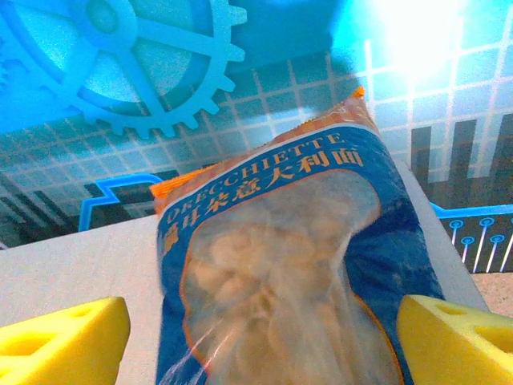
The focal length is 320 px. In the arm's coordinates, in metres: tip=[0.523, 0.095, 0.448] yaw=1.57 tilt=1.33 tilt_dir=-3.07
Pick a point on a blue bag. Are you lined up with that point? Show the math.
Blue bag: at (280, 265)
Where the gripper would land, going straight down: (293, 364)
Offset right in the image ≈ -0.001 m
Offset up in the image ≈ 0.041 m
Image right, in the arm's axes = (cos(yaw), sin(yaw)) = (cos(1.57), sin(1.57)) = (0.001, 1.000)
Image up, in the arm's axes = (-sin(yaw), cos(yaw)) = (-1.000, 0.001)
Move = offset right * image right + offset up * image up = -0.001 * (0.001, 1.000) + 0.041 * (-1.000, 0.001) = (-0.041, -0.001) m
Goal = tip + move = (0.523, 0.095) + (-0.041, -0.001) = (0.482, 0.094) m
Length of the move = sqrt((-0.041)^2 + (-0.001)^2) = 0.041 m
Lined up (within 0.02 m)? 0.041 >= 0.02, so no
